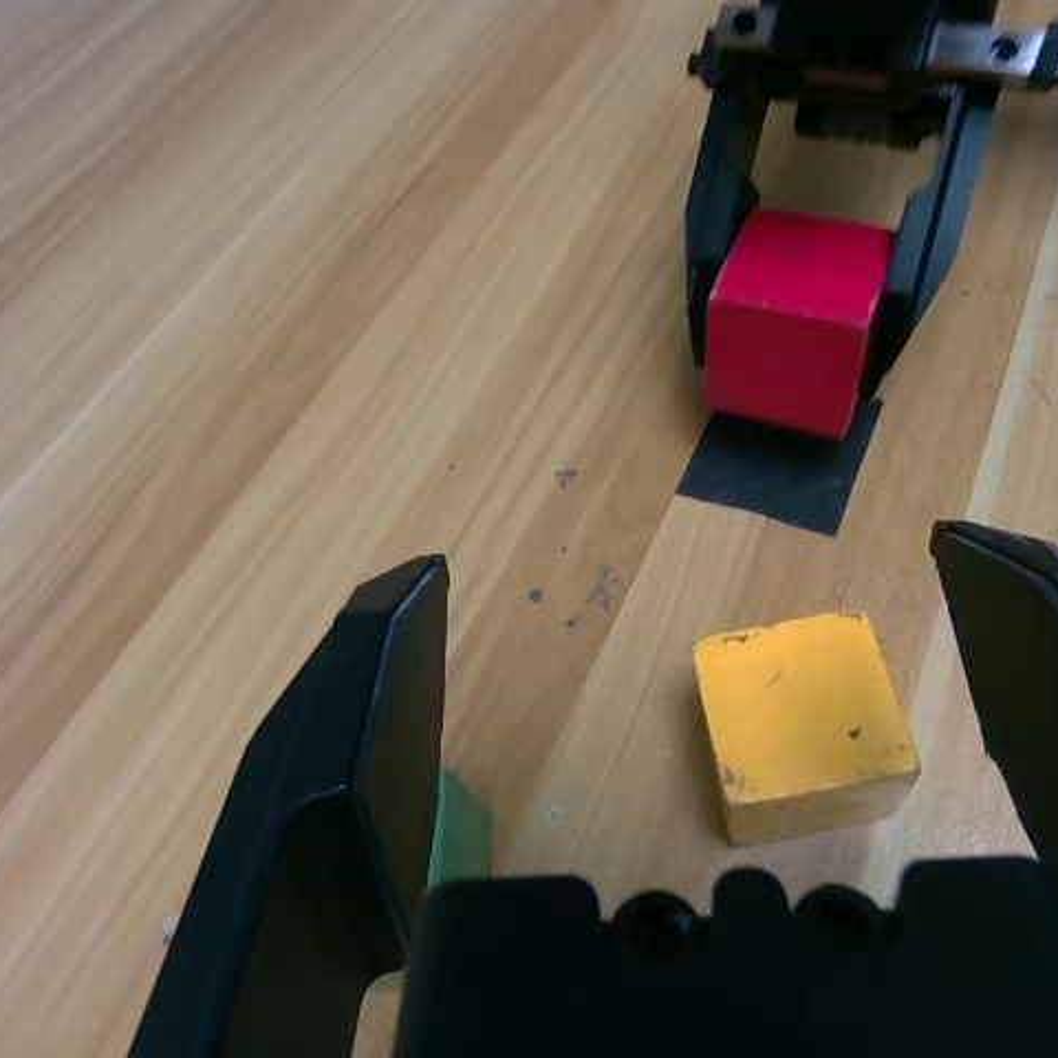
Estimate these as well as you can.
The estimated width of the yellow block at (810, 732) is 4cm.
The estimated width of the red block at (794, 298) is 4cm.
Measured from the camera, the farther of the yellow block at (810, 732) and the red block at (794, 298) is the red block.
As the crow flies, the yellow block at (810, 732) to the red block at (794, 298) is 11cm.
